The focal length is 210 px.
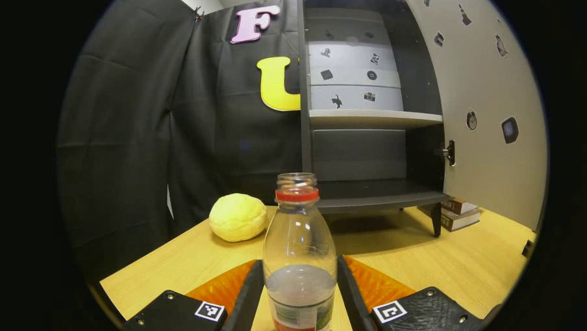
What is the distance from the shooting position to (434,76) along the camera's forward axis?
391mm

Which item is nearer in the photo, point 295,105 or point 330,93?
point 330,93

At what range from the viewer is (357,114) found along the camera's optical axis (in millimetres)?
389

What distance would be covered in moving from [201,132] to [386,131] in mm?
816

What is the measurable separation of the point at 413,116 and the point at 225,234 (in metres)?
0.556

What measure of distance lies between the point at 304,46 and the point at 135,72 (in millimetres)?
931

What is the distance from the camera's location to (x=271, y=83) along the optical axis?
33.97 inches

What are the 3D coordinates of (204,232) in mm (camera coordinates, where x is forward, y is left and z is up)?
(581, 284, -241)

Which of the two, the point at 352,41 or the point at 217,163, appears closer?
the point at 352,41

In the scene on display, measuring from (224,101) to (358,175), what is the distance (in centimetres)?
70.8

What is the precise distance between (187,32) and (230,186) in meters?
1.243

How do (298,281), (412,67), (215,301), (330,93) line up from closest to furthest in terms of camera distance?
(215,301) → (298,281) → (412,67) → (330,93)

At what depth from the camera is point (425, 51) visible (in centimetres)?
39.9

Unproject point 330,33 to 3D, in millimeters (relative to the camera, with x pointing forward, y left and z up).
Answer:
(643, -142, 585)

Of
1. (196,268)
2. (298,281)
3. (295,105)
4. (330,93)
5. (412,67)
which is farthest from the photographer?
(295,105)

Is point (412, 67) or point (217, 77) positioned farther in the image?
point (217, 77)

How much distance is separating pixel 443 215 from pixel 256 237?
0.546 metres

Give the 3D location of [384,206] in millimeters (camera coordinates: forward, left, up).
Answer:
(393, -189, -98)

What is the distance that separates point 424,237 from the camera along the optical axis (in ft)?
1.414

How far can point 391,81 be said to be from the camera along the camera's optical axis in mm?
635

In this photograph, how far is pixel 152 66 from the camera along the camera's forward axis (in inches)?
32.09

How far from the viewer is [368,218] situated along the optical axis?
0.632 meters

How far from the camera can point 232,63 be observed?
91.2 cm
